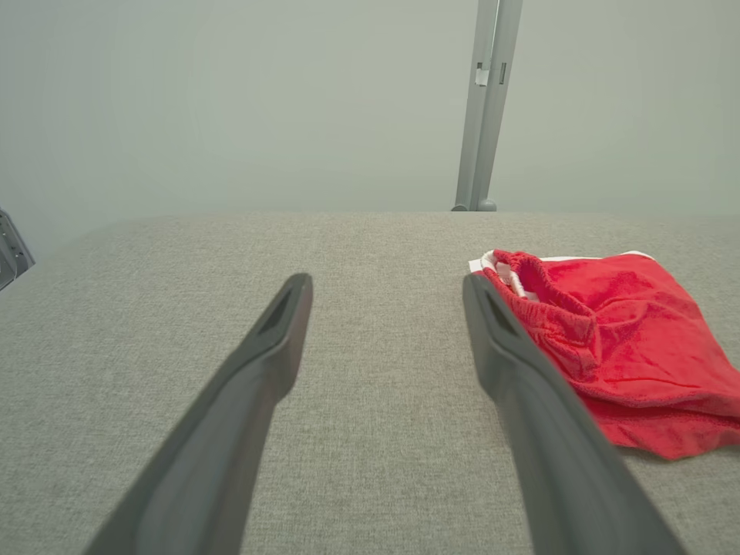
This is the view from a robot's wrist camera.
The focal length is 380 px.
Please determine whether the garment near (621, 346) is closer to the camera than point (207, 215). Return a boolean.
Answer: True
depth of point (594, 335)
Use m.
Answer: 0.202 m
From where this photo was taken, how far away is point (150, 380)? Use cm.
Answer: 25.2 cm
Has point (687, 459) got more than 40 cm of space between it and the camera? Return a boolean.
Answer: False
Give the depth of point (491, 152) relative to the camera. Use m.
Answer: 0.713 m
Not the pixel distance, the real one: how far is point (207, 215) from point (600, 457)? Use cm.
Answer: 48.6 cm
